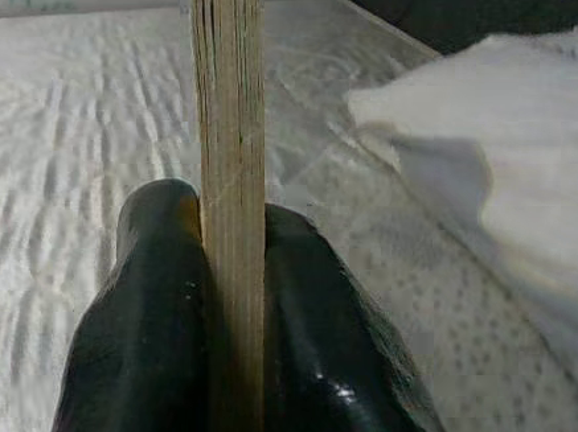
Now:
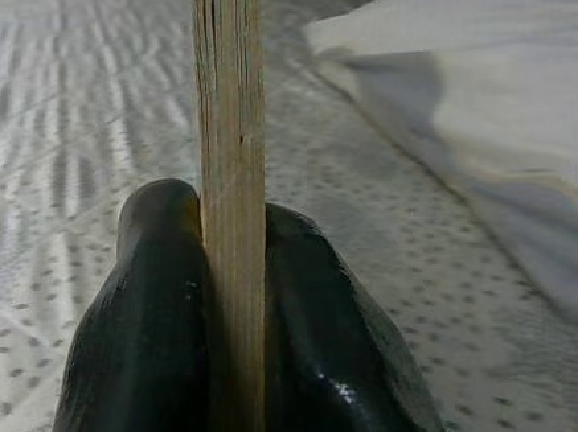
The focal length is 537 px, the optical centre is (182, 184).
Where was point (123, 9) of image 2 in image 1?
[164, 65]
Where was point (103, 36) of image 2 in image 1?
[145, 98]
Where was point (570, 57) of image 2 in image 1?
out of view
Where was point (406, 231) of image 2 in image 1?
[453, 335]
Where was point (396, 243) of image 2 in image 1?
[441, 349]
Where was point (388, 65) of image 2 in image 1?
[432, 149]
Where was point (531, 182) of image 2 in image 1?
out of view
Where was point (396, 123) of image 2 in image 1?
[441, 208]
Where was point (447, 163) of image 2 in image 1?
[495, 260]
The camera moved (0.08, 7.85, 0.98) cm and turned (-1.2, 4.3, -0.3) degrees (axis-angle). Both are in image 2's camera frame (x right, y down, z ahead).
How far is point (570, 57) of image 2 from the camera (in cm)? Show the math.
Same point in image 1: out of view, so can't triangulate
Depth ≈ 41.8 cm
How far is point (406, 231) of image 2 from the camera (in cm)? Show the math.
Same point in image 1: (453, 335)
Lens distortion: small
With the camera's turn undone = (453, 335) rotated by (1.2, -4.3, 0.3) degrees = (402, 319)
Shift in y = 319 − 231 = 88 px
Pixels from centre = 319 − 184 = 135 px
Depth = (focal length × move down − pixels from centre × move ahead) ÷ shift = (537 × 7.85 − 135 × 0.98) ÷ 88 = (4215.45 − 132.3) ÷ 88 = 4083.15 ÷ 88 = 46.4 cm
